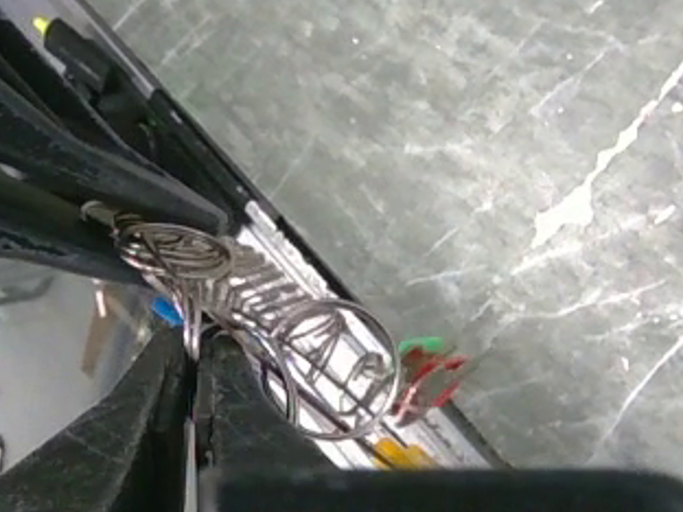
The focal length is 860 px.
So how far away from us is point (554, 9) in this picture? ~42.0 cm
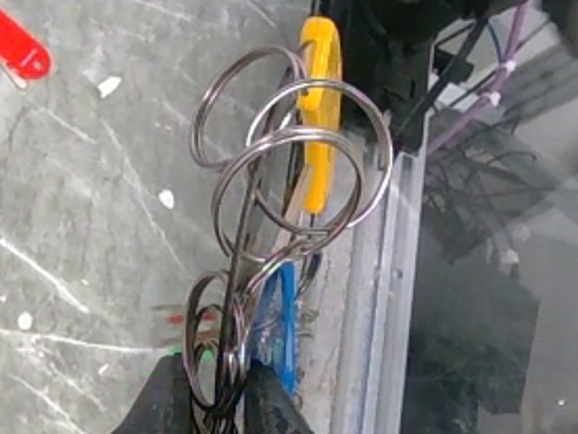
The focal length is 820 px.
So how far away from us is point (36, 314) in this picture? ~40.2 cm
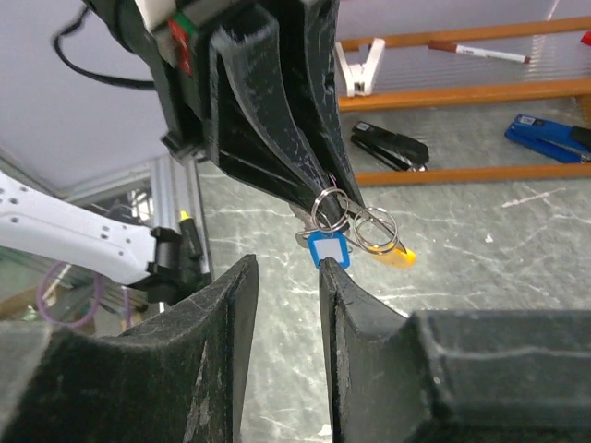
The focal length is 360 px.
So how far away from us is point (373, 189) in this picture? ~63.2 cm
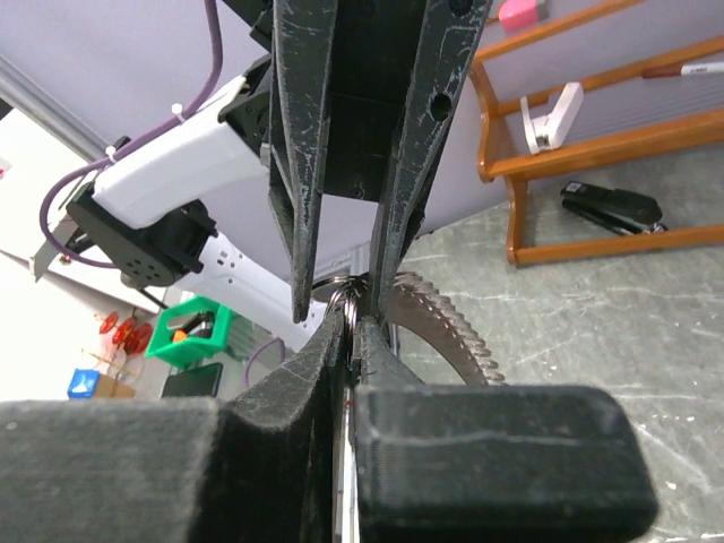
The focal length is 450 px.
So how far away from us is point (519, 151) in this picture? ~62.1 cm
